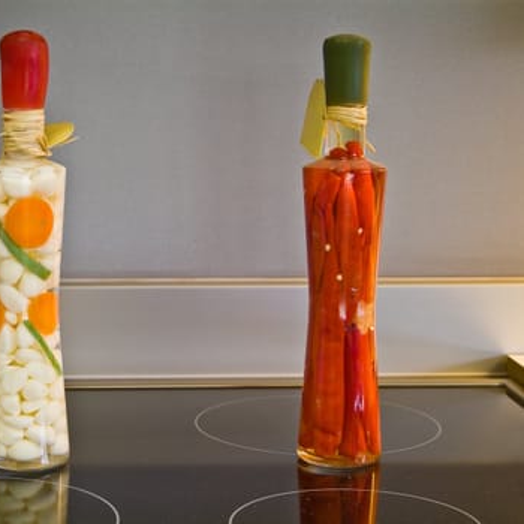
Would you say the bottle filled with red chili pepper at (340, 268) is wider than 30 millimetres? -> Yes
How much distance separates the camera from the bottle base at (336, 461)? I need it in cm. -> About 110.1 centimetres
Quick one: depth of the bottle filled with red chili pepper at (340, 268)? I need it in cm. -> About 107.7 centimetres
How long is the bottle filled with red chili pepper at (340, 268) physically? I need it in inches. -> About 11.9 inches
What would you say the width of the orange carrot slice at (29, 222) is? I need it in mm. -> About 35 millimetres
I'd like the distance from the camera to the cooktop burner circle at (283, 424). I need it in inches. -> About 47.6 inches
